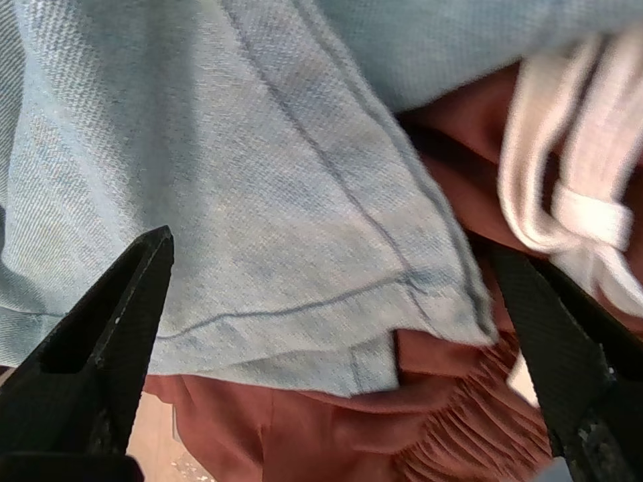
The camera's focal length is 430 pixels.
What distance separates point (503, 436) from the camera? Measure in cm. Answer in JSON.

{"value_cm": 14.8}

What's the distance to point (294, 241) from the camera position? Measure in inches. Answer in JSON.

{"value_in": 4.8}

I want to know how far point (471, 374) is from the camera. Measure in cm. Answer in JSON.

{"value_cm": 14.8}

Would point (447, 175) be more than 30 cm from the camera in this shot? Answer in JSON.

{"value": false}

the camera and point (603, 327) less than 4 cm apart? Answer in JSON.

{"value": false}

